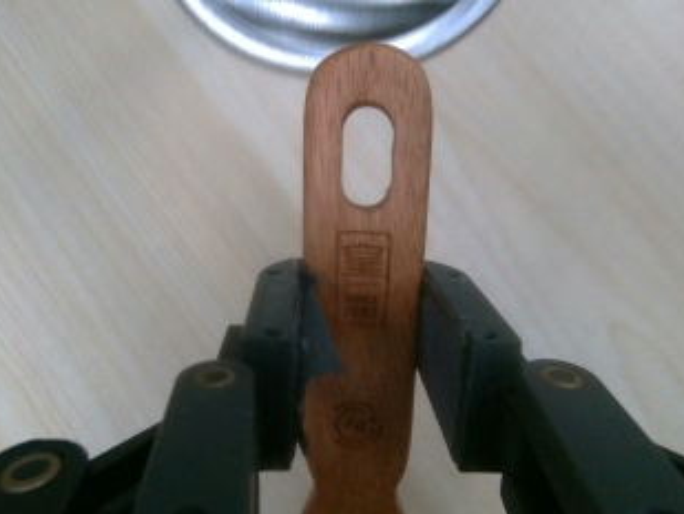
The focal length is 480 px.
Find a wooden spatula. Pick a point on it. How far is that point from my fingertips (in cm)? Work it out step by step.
Where the fingertips would meet: at (351, 293), depth ~ 11.2 cm
Wooden spatula: at (364, 240), depth ~ 8.9 cm
Forward = object depth - fingertip depth = 8.9 - 11.2 = -2.3 cm
Right of the fingertips ~ 0.0 cm
Down from the fingertips ~ -1.1 cm
Total distance = sqrt(forward**2 + right**2 + down**2) = sqrt((-2.3)**2 + 0.0**2 + (-1.1)**2) = 2.5 cm
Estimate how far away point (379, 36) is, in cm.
18.2
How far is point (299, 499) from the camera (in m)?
0.169
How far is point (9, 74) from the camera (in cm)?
18.9
